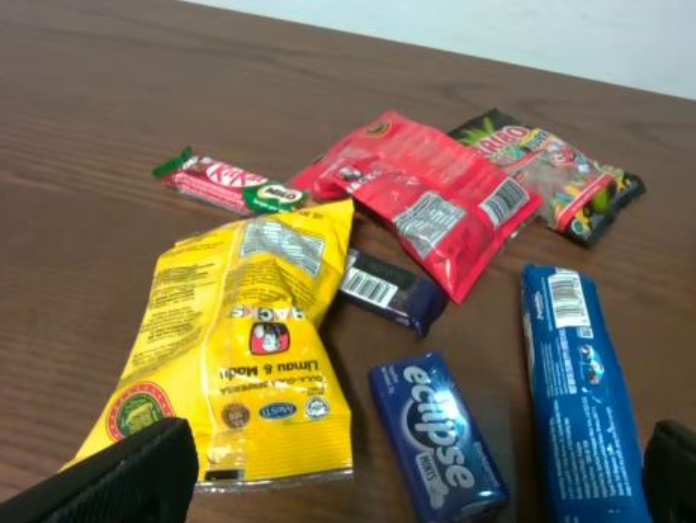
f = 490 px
Operator: To put the red packet at x=454, y=205 dead centre, is aiming the camera a bit more to the left the correct fix?
Robot: no
Operator: Scanning the gripper left-to-right across the camera view, does it line up with the small blue packet at x=588, y=445 before or after crossing where it is now?
Robot: after
Operator: If crop_x is updated from the small dark wrapper at x=380, y=287's center x to the small blue packet at x=588, y=445's center x, does the crop move toward the left or right?
Robot: right
Operator: If you slide a card upward over the picture from the bottom, which of the small blue packet at x=588, y=445 or the small dark wrapper at x=380, y=287 disappears later?
Robot: the small dark wrapper
